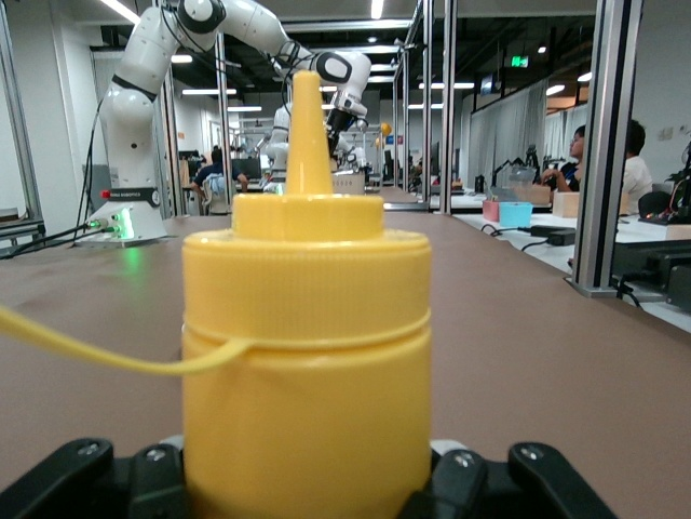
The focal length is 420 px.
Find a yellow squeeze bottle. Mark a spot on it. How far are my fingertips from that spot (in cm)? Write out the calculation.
Where the fingertips would meet: pixel (320, 413), depth ≈ 16.4 cm
Yellow squeeze bottle: pixel (308, 427), depth ≈ 8.0 cm
Forward = object depth - fingertip depth = 8.0 - 16.4 = -8.4 cm
Right of the fingertips ≈ 0.3 cm
Down from the fingertips ≈ -2.8 cm
Distance = √(forward² + right² + down²) = √((-8.4)² + 0.3² + (-2.8)²) = 8.9 cm
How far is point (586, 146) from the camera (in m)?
0.604
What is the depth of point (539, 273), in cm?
74.2
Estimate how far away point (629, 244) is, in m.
0.705
